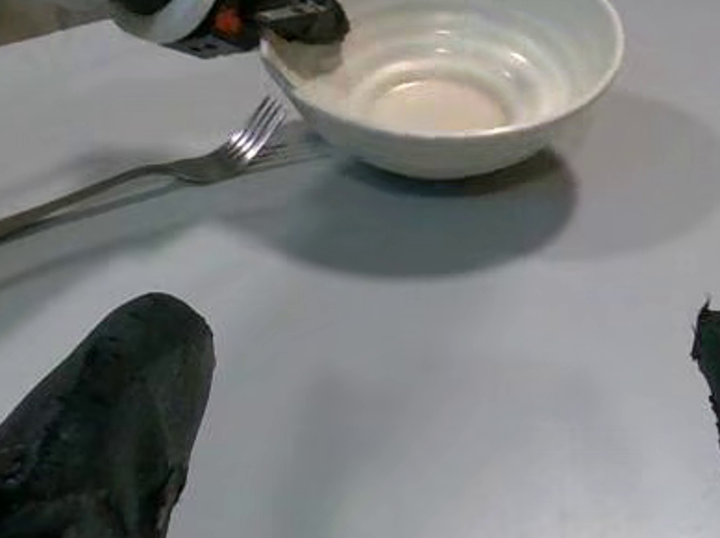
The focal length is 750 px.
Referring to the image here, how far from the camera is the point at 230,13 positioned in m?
0.302

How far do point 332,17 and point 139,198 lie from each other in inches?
4.79

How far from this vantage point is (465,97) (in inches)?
15.11

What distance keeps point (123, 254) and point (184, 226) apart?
1.12 inches

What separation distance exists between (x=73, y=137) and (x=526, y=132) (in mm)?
234

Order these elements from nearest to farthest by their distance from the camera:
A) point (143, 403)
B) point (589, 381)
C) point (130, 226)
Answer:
point (143, 403)
point (589, 381)
point (130, 226)

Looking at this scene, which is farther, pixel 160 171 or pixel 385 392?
pixel 160 171

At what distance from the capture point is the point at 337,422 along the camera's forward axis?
0.249 meters

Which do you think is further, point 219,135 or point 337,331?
point 219,135

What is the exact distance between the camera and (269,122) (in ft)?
1.288

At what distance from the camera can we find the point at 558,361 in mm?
262

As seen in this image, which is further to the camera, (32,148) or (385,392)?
(32,148)

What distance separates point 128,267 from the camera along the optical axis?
0.318m

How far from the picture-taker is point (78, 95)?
1.399 feet

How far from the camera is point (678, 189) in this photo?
13.02 inches

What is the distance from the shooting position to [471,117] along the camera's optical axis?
1.220ft

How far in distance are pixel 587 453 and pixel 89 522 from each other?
7.66 inches

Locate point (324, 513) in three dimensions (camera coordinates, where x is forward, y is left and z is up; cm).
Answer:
(22.4, 1.0, -7.3)

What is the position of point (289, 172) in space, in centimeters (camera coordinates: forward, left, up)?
(36.1, 3.3, 4.6)

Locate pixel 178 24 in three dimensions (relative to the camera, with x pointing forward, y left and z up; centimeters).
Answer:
(29.0, 6.9, 9.3)

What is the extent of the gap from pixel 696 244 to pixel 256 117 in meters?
0.223

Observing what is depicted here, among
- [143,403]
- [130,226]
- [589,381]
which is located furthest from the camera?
[130,226]

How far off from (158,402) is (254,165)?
0.966 feet
